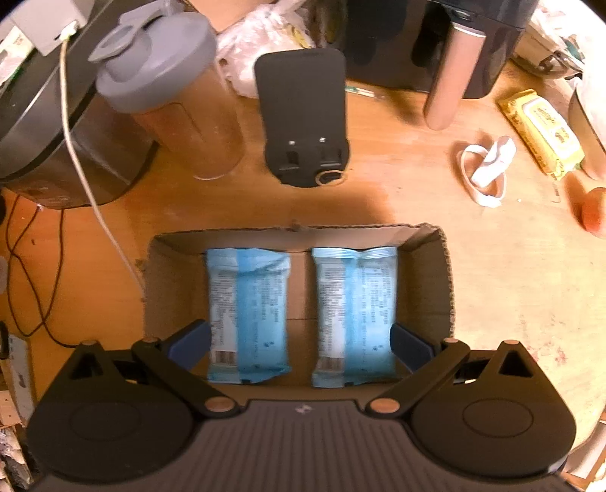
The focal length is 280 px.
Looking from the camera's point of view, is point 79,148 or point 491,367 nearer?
point 491,367

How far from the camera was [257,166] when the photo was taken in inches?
11.44

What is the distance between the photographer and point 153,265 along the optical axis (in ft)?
0.669

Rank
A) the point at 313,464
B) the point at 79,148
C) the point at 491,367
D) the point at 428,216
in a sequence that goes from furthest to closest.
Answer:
the point at 428,216
the point at 79,148
the point at 491,367
the point at 313,464

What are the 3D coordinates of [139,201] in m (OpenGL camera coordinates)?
(-0.192, 0.064, -0.293)

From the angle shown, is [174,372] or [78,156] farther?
[78,156]

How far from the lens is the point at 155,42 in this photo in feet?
0.376

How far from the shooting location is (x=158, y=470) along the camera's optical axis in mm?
33

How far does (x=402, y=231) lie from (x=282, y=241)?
9.5 cm

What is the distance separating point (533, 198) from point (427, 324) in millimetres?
245

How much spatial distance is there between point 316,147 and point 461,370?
0.200 meters

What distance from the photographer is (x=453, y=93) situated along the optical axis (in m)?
0.206

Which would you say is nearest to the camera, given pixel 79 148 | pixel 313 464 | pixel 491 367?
pixel 313 464

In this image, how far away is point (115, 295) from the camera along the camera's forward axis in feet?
0.897

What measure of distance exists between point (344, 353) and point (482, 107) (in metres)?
0.370

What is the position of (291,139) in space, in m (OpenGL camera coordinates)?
(-0.008, 0.094, -0.217)

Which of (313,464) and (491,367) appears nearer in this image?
(313,464)

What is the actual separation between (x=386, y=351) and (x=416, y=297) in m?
0.053

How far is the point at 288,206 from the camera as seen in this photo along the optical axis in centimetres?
28.1

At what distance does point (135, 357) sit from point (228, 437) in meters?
0.050

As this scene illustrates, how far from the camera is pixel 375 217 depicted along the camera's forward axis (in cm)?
27.4

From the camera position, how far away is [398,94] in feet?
0.986

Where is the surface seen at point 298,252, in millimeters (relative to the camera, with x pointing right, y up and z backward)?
(-2, 2, -264)
